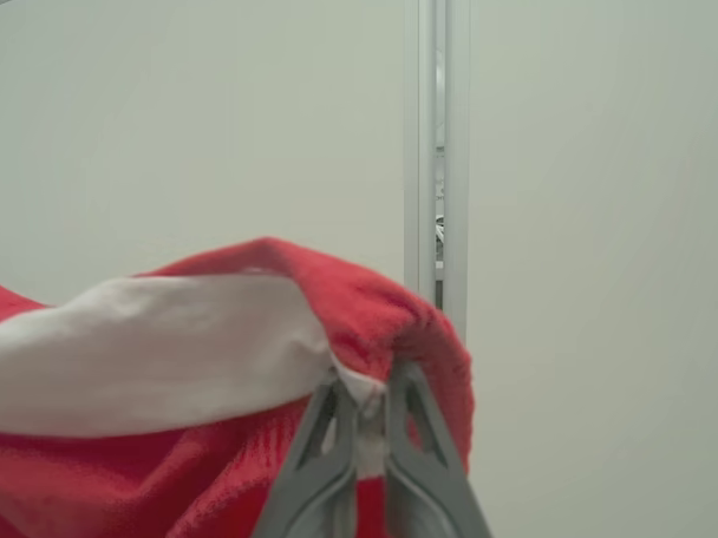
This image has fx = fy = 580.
Can you tell how far the surface at column 494, row 169 is from the camera? about 66 cm
Can you tell how far the surface at column 300, row 145 is from the camera? about 76 cm
Can you tell how far the surface at column 137, row 478 is from the camera? about 12 cm
Can you tell how far the surface at column 385, row 27 is from the camera? about 72 cm
